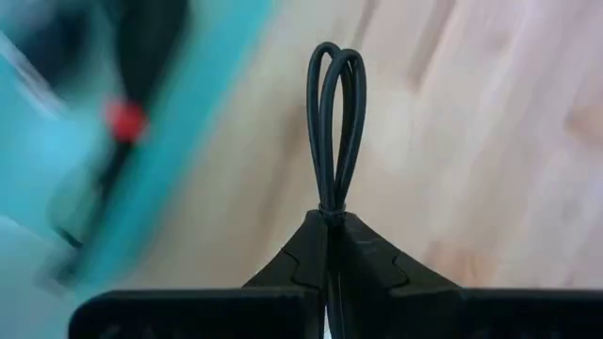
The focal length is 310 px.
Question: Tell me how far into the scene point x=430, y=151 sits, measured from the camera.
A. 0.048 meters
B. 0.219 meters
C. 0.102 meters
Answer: B

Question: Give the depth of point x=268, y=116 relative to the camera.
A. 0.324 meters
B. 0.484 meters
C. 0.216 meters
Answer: C

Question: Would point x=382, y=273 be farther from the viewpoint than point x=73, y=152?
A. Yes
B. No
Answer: B

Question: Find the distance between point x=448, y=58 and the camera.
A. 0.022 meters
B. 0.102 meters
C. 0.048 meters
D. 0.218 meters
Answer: D

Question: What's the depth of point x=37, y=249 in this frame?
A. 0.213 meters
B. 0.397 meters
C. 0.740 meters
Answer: A

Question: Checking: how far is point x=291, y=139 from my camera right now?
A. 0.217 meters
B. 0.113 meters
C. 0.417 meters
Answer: A

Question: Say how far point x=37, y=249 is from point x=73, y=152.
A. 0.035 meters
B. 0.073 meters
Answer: B

